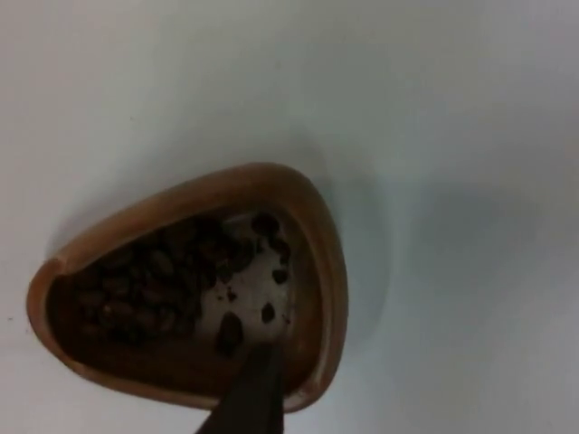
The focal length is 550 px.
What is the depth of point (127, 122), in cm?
17.7
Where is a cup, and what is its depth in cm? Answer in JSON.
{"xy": [307, 218], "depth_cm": 16.2}
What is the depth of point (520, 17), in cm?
17.5
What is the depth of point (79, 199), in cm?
18.1
